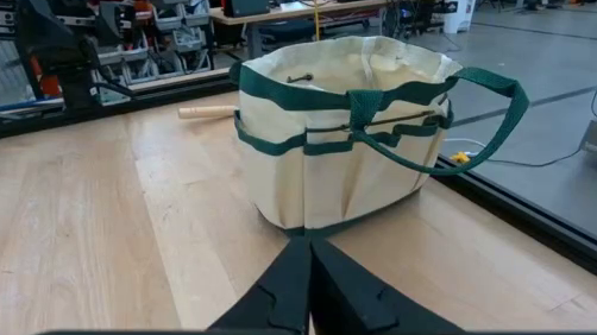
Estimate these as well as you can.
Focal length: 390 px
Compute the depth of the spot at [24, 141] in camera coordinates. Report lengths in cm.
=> 57.8 cm
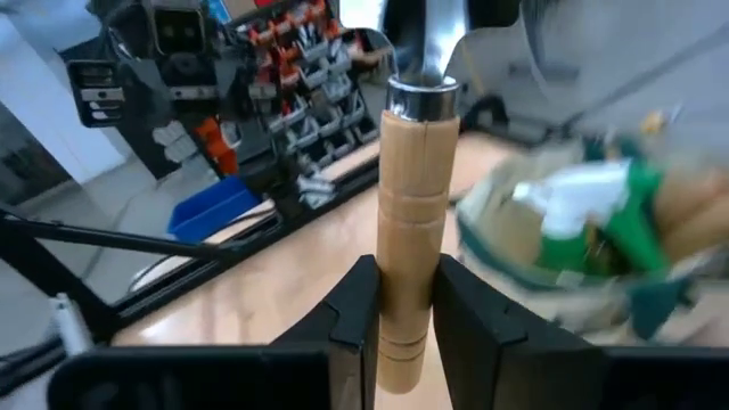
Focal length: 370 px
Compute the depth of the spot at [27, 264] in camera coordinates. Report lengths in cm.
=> 52.7 cm
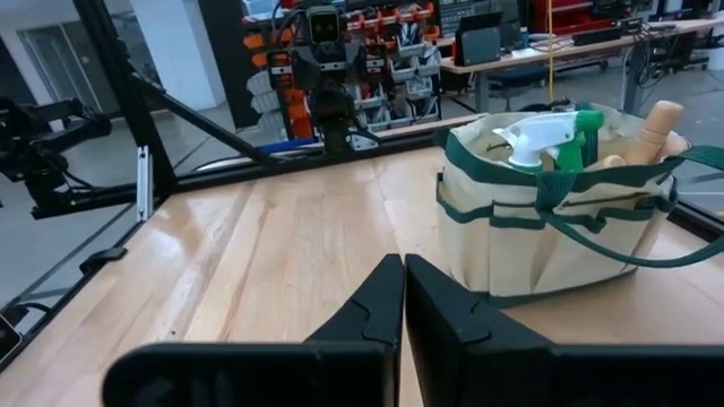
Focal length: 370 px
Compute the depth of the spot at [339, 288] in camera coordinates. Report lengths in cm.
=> 39.9 cm
